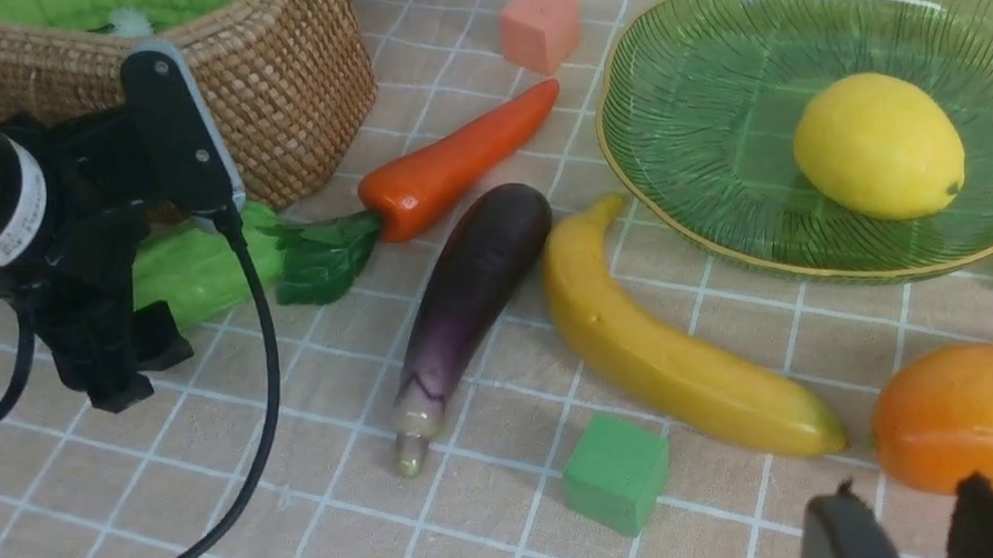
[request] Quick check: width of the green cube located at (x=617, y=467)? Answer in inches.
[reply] 1.6 in or so.
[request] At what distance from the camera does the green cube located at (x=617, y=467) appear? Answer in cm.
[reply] Estimated at 42.8 cm.
